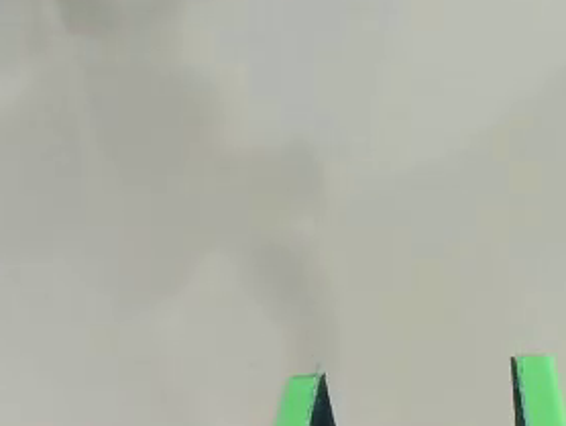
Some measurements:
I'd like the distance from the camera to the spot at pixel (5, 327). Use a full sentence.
From the viewpoint of this photo, the spot at pixel (5, 327) is 13.1 in away.
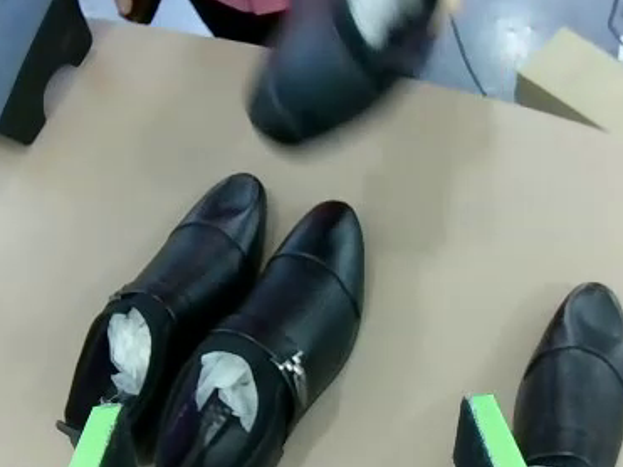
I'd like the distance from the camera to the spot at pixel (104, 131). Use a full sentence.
From the viewpoint of this photo, the spot at pixel (104, 131) is 25.1 in away.
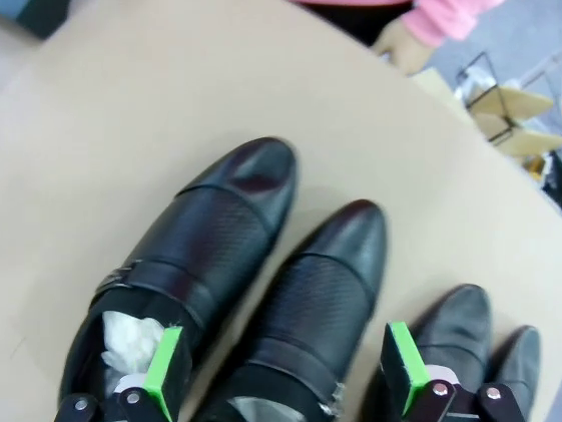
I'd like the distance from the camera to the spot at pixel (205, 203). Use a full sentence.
From the viewpoint of this photo, the spot at pixel (205, 203) is 9.8 in away.
